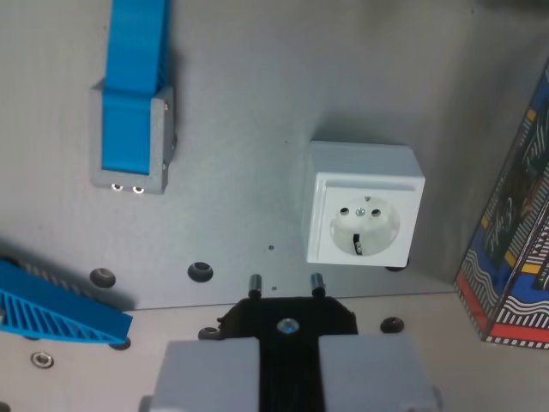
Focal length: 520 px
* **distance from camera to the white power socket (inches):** 12
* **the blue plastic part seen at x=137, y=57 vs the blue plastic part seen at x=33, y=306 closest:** blue plastic part seen at x=137, y=57
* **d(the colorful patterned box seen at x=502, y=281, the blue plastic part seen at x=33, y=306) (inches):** 12
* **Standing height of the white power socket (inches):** 2
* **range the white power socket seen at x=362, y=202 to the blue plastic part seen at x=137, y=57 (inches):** 6
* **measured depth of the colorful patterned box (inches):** 12
